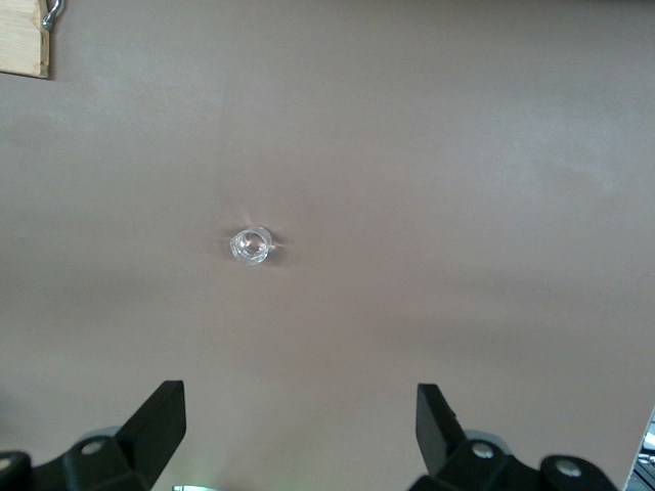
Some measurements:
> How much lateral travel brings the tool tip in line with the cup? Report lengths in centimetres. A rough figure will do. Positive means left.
10
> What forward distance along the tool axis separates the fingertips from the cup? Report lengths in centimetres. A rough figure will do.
43
